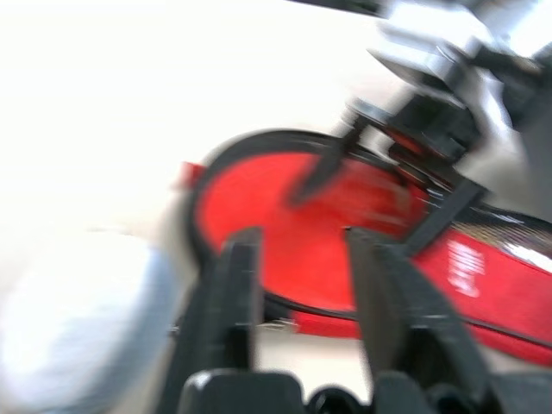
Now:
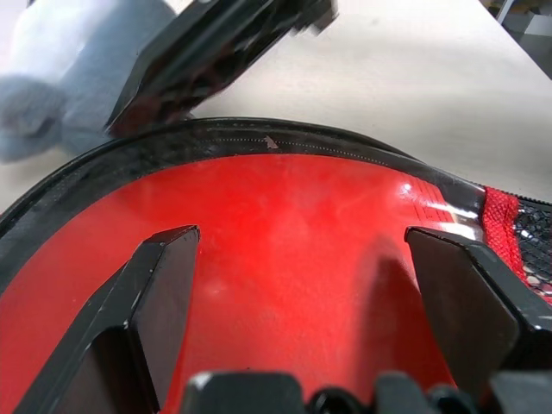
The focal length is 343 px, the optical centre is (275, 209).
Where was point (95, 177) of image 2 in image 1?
[249, 150]
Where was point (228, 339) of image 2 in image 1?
[307, 219]
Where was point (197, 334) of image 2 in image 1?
[295, 215]
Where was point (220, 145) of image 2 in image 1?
[306, 142]
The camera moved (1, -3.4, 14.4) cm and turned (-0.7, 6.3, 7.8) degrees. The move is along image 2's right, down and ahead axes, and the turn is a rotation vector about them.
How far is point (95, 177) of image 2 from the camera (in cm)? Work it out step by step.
Match in image 1: (249, 150)
Lens distortion: small
Corrected for the turn = (249, 150) rotated by (0.7, -6.3, -7.8) degrees = (202, 151)
Disparity in x = 202 - 95 = 107 px
Pixels from centre = 202 - 275 = -73 px
Depth = (focal length · move right - pixels from centre · move ahead) / disparity = (343 · 1 - (-73) · 14.4) / 107 = (343 - (-1051.2)) / 107 = 1394.2 / 107 = 13.0 cm
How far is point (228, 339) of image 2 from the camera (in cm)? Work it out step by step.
Match in image 1: (307, 219)
Lens distortion: small
Corrected for the turn = (307, 219) rotated by (0.7, -6.3, -7.8) degrees = (270, 213)
Disparity in y = 213 - 339 = -126 px
Pixels from centre = 213 - 209 = 4 px
Depth = (focal length · move down - pixels from centre · move ahead) / disparity = (343 · (-3.4) - 4 · 14.4) / (-126) = (-1166.2 - 57.6) / (-126) = -1223.8 / (-126) = 9.7 cm
